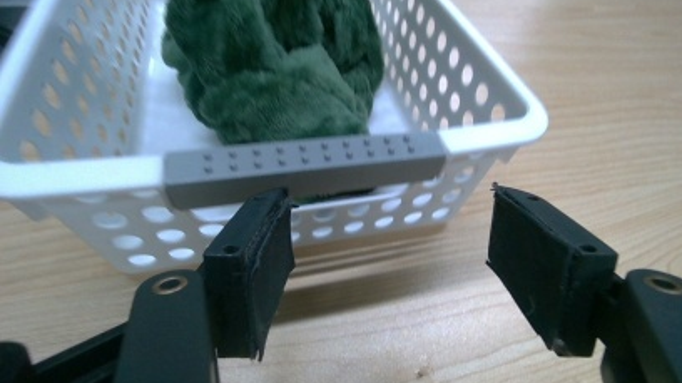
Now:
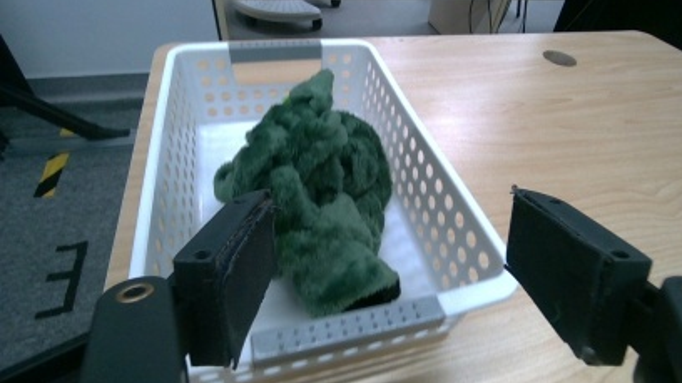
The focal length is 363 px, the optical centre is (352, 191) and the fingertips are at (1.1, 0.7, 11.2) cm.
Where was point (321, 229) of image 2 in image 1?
[286, 68]
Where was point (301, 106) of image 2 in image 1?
out of view
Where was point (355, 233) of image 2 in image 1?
[332, 86]
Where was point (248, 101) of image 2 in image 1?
out of view
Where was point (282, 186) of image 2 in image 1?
[233, 0]
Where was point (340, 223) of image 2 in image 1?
[312, 66]
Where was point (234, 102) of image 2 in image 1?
out of view
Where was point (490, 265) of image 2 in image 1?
[508, 115]
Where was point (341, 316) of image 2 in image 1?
[300, 143]
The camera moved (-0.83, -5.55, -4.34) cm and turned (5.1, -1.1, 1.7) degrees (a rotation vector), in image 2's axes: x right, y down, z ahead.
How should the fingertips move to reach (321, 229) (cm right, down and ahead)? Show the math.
Same point in image 1: (286, 68)
Lens distortion: small
Without the rotation = (286, 68) rotated by (-5.1, 1.1, -1.7) degrees = (292, 105)
Parallax in y = 105 - 229 = -124 px
Pixels from centre = 105 - 191 = -86 px
Depth = (focal length × move down - pixels from centre × move ahead) / parallax = (363 × (-5.55) - (-86) × (-4.34)) / (-124) = (-2014.65 - 373.24) / (-124) = -2387.89 / (-124) = 19.3 cm
Right of the camera = (x - centre x) × depth / focal length = (321 - 352) × 19.3 / 363 = -1.6 cm
Down from the camera = (y - centre y) × depth / focal length = (229 - 191) × 19.3 / 363 = 2.0 cm
Offset = (right, down, depth) - fingertips = (-1.6, 2.0, 19.3) - (1.1, 0.7, 11.2) = (-2.7, 1.3, 8.1) cm
Between the fingers? no
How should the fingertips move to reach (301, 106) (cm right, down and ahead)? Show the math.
Same point in image 1: out of view, so can't triangulate
Depth ≈ 23.2 cm
Right of the camera = (x - centre x) × depth / focal length = (301 - 352) × 23.2 / 363 = -3.3 cm
Down from the camera = (y - centre y) × depth / focal length = (106 - 191) × 23.2 / 363 = -5.4 cm
Offset = (right, down, depth) - fingertips = (-3.3, -5.4, 23.2) - (1.1, 0.7, 11.2) = (-4.4, -6.1, 12.0) cm
Between the fingers? no
